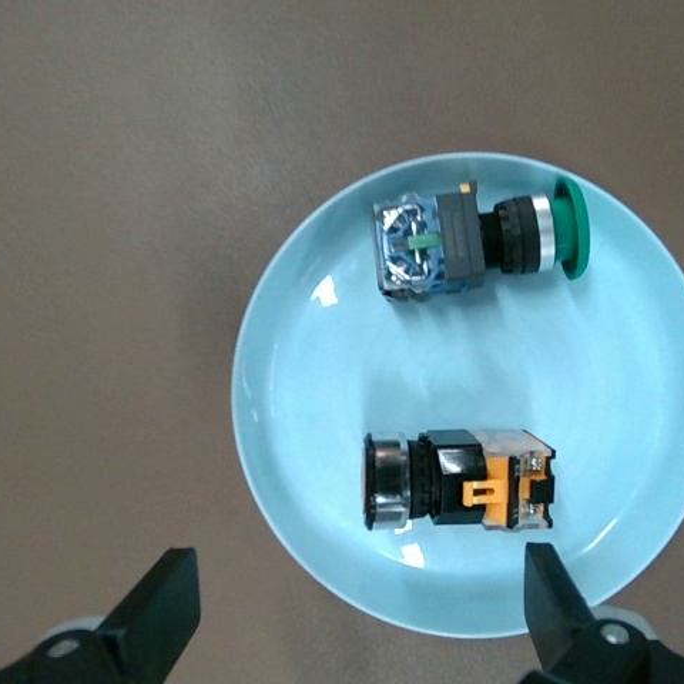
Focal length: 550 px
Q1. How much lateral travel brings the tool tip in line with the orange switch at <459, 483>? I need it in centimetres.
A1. Right: 3.1 centimetres

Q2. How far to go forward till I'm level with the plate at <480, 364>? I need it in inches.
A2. ~2.6 inches

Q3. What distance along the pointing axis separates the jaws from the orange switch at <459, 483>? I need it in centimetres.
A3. ~2.7 centimetres

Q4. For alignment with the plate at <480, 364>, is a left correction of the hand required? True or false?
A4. False

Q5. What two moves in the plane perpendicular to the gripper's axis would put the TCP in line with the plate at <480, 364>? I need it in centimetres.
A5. Right: 4.4 centimetres; up: 5.0 centimetres

